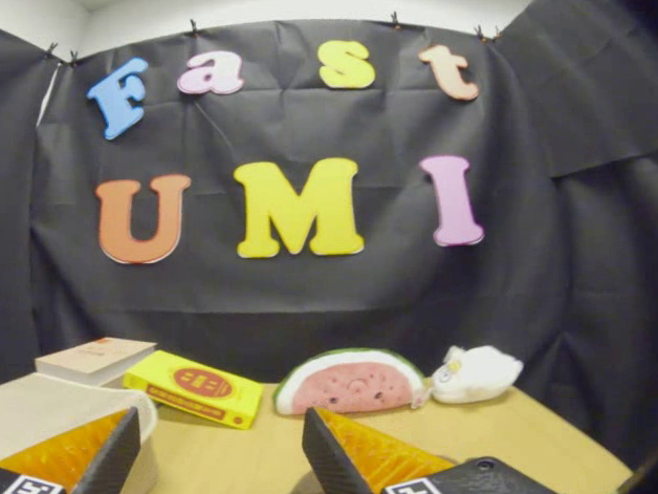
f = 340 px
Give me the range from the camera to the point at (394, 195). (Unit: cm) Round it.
96 centimetres from the camera.
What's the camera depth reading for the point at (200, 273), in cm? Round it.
90 centimetres or so.
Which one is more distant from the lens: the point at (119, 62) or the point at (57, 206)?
That would be the point at (119, 62).
